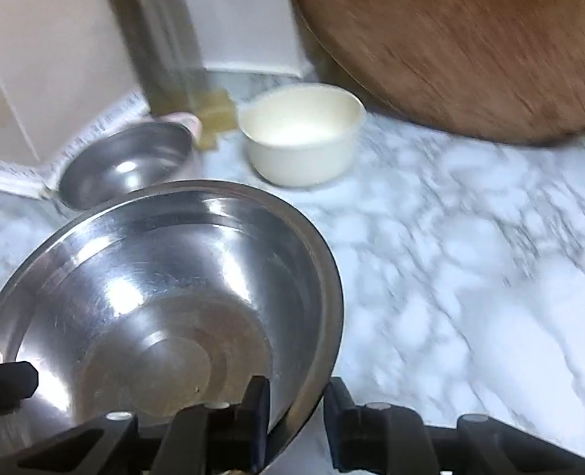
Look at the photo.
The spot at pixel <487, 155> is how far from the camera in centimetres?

42.6

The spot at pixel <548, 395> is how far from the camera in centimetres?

24.7

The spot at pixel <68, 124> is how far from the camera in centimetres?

38.7

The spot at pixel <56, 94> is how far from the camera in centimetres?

36.3

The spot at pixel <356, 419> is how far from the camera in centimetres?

9.7

